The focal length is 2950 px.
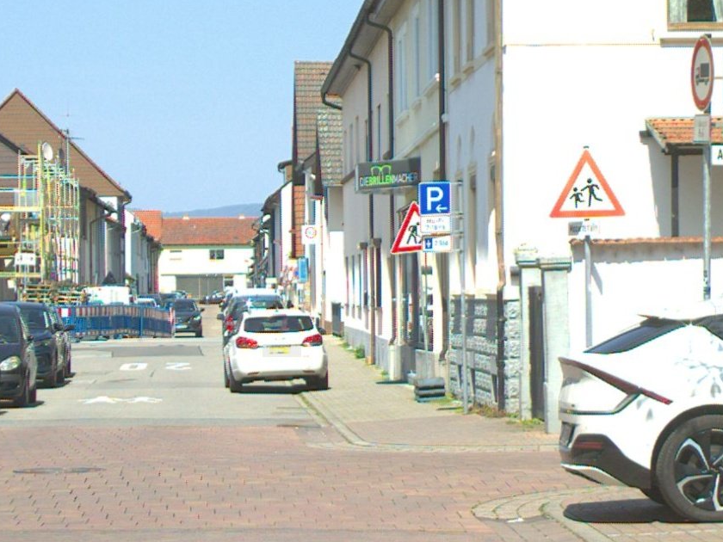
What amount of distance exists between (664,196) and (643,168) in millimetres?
423

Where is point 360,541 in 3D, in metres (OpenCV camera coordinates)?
(-0.01, 1.72, 18.86)

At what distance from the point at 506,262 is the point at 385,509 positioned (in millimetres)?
17666

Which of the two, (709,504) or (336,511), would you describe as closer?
(709,504)

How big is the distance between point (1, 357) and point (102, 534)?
21.5m

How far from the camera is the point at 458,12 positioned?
4695 cm

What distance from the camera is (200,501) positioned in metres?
22.2

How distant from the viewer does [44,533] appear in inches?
759

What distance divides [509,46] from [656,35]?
11.6 ft

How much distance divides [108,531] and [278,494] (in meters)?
3.69

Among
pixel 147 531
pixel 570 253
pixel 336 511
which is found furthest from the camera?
pixel 570 253

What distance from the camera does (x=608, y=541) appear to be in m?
19.1

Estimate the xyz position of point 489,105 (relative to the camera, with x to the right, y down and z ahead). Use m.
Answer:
(1.81, -2.34, 41.95)

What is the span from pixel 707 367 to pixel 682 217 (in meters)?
15.9

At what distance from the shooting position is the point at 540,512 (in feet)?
71.7

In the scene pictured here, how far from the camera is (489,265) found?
4170 cm

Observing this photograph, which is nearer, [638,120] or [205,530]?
[205,530]

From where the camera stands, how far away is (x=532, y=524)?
68.7ft

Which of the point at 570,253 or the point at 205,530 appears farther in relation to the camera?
the point at 570,253

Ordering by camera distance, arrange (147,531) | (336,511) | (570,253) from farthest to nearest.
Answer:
(570,253) > (336,511) > (147,531)

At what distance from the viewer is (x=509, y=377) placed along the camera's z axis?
38.7 meters

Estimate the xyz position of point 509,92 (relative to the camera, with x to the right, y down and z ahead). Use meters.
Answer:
(1.93, -2.31, 38.57)

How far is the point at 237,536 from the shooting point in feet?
62.9
